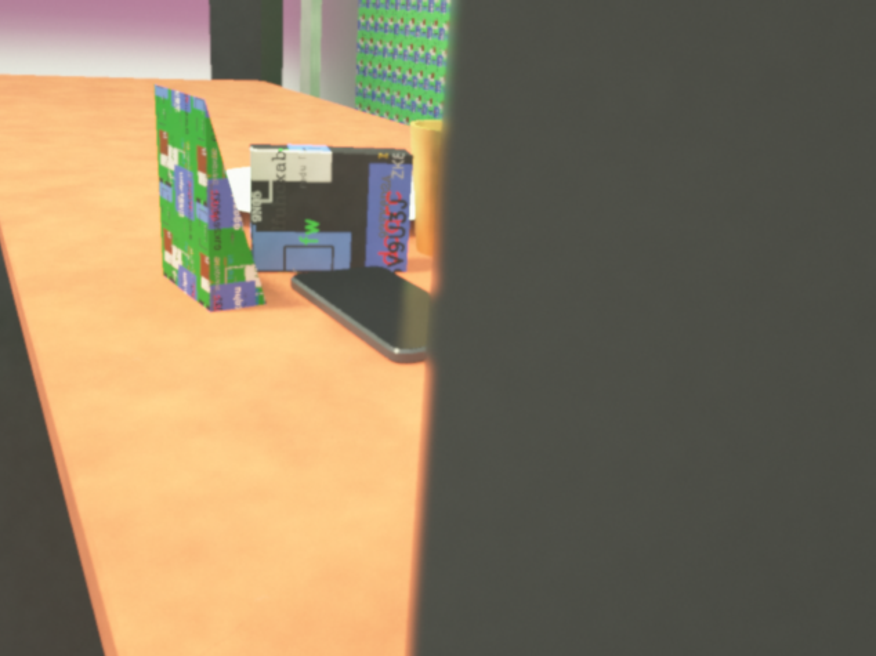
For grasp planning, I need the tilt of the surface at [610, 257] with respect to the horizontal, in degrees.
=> 90 deg
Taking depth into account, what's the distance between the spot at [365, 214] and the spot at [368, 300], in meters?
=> 0.09m
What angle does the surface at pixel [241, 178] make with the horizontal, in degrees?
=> 11 deg
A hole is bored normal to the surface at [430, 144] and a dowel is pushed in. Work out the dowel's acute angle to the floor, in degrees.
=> 6 deg
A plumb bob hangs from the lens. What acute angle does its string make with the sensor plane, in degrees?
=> 20 deg
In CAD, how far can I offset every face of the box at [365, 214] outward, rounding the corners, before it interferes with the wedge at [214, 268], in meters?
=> 0.02m
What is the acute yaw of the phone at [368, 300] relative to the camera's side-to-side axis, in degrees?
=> 58 deg
